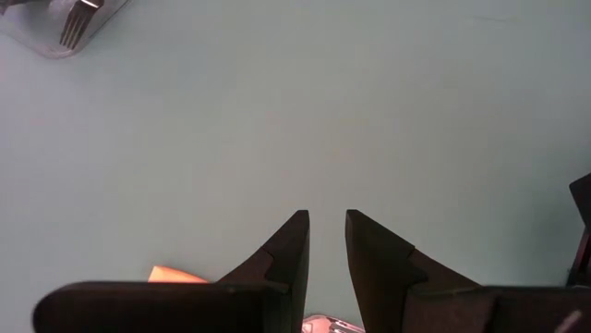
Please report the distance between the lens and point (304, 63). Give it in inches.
About 13.1 inches from the camera.

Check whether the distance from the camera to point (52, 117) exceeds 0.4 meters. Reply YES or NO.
NO

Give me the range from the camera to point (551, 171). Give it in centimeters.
It's about 30.9 centimeters away.

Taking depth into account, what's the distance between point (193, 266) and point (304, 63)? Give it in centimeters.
Best guess: 23.8 centimeters.

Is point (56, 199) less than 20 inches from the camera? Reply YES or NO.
YES

